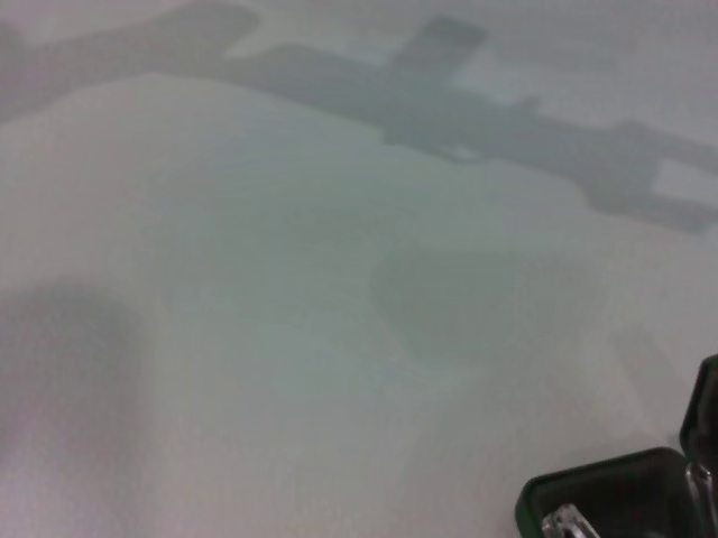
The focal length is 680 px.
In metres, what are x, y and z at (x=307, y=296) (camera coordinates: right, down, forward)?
(-0.026, 0.011, 0.299)

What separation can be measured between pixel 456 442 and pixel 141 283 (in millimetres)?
148

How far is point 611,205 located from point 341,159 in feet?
0.484

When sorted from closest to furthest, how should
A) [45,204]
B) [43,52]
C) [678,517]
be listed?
[678,517], [45,204], [43,52]

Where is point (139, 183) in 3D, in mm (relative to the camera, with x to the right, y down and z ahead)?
(-112, -43, 339)

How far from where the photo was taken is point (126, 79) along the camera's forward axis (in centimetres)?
40.1

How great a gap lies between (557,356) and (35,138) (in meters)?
0.281

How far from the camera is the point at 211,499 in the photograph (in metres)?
0.232

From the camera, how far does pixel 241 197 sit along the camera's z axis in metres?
0.340

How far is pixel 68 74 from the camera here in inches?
15.66

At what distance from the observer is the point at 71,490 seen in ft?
0.753

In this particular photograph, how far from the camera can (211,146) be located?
14.41 inches

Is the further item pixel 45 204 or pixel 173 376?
pixel 45 204

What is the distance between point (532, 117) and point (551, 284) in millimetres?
142

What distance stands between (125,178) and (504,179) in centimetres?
19.8

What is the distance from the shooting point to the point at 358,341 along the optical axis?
285mm

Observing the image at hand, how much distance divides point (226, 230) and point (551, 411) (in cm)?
16.7

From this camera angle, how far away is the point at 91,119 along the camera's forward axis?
371mm

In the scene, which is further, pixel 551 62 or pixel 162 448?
pixel 551 62

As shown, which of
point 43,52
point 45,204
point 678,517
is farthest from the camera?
point 43,52

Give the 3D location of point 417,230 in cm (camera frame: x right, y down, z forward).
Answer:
(2.6, -2.0, 33.7)

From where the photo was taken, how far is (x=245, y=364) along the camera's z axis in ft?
0.889
